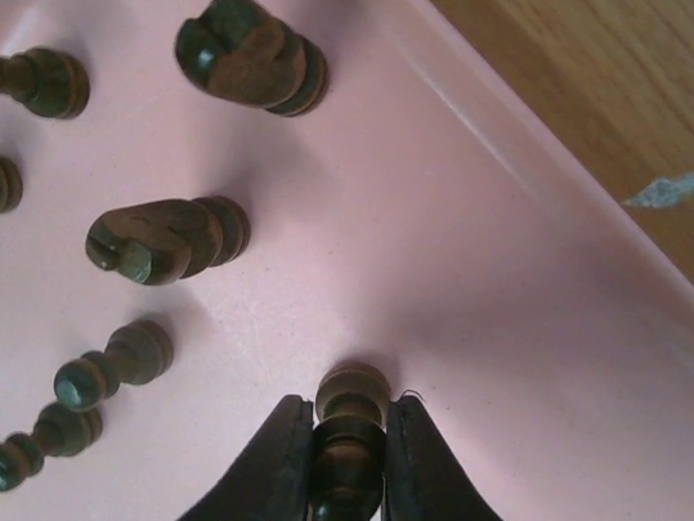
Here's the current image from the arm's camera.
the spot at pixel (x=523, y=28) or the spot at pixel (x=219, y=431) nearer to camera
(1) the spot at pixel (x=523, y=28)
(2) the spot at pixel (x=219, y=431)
(1) the spot at pixel (x=523, y=28)
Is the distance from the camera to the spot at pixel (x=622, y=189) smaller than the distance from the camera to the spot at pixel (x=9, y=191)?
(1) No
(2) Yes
(2) Yes
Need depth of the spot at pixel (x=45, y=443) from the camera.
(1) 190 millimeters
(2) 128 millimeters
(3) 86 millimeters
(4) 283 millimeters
(2) 128 millimeters
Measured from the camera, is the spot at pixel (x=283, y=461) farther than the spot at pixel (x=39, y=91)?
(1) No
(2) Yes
(1) No
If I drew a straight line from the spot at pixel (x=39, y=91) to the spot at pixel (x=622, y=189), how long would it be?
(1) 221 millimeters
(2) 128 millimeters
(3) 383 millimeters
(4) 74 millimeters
(2) 128 millimeters
